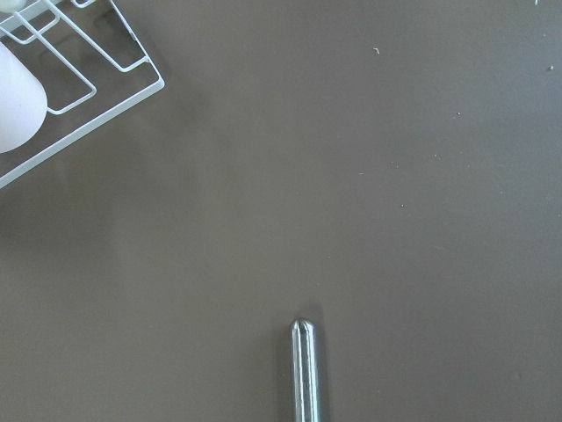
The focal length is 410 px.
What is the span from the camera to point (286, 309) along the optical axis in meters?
0.373

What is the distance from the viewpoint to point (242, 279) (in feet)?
1.228

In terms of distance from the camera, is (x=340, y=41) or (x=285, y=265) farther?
(x=340, y=41)

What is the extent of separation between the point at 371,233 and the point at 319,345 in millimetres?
113

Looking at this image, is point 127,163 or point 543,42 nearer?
point 127,163

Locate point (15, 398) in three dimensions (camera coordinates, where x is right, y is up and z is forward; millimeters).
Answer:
(-234, -163, 356)

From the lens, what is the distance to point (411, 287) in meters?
0.379

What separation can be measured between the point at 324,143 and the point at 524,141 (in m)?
0.197

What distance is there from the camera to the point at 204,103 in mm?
391

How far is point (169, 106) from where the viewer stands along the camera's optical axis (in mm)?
390

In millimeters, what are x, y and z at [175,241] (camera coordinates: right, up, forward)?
(-98, -26, 376)

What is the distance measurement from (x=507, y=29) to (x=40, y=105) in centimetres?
43.3

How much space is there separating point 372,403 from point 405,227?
163mm

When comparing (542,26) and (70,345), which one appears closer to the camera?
(70,345)

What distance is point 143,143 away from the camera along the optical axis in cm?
38.5

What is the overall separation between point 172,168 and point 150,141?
33 mm

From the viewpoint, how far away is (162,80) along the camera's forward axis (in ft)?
1.275

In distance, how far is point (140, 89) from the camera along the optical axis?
38.9 centimetres

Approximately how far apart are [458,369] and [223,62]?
0.362 meters

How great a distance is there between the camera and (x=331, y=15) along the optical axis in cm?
40.5

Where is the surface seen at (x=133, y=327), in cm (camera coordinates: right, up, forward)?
(-13.3, -10.2, 36.6)
